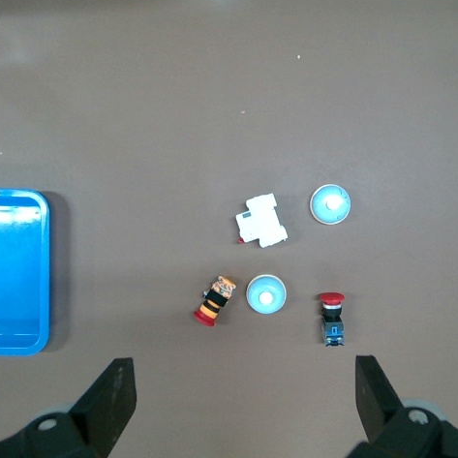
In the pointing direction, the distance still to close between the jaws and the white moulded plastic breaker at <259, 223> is 42 centimetres.
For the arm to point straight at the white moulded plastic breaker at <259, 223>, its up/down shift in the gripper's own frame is 2 centimetres up.
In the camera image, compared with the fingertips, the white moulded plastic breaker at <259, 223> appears higher.
